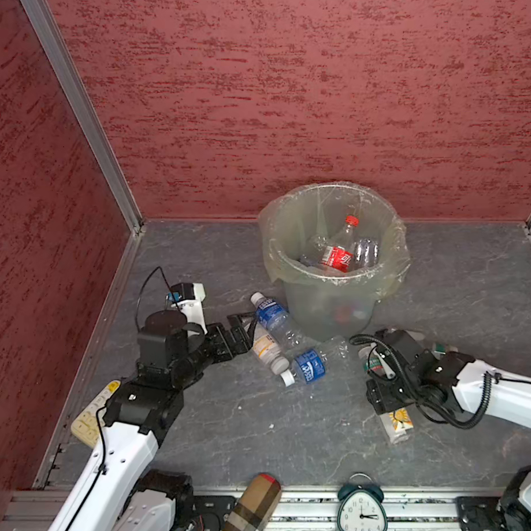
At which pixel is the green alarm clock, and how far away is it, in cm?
(361, 516), 72.8 cm
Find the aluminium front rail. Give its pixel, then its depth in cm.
(295, 517), 77.2 cm
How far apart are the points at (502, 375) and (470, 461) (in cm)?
35.5
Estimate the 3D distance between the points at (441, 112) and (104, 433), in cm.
92.2
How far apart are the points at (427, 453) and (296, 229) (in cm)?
54.1
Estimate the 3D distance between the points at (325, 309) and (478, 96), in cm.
59.9
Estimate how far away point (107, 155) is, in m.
1.07
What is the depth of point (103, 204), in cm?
111.2
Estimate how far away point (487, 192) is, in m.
1.18
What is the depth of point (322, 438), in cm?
85.4
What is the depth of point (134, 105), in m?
0.99
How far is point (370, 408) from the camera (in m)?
0.89
